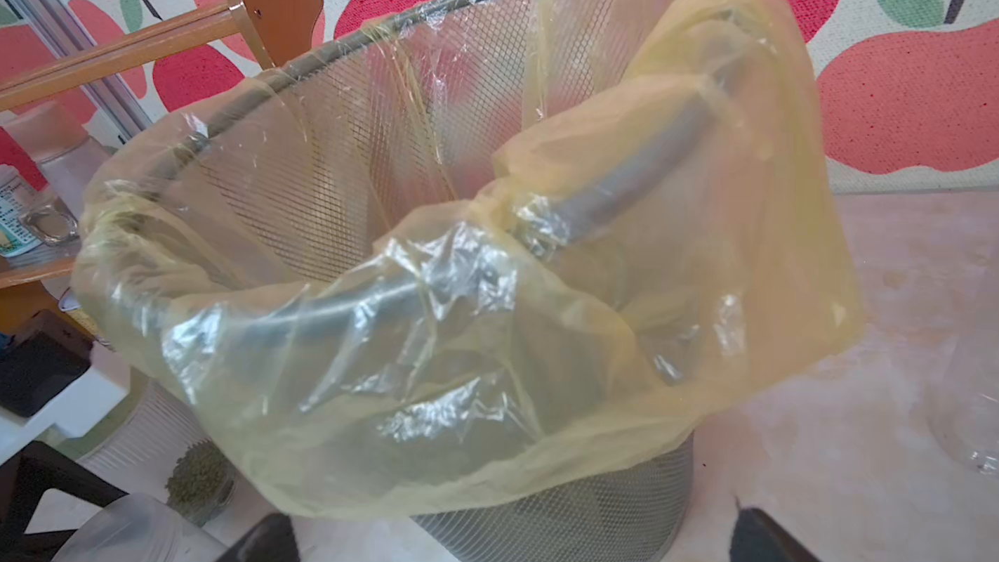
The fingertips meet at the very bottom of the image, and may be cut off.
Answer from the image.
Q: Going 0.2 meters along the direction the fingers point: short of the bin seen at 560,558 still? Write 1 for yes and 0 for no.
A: 0
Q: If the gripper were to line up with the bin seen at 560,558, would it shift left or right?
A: Going by the photo, right.
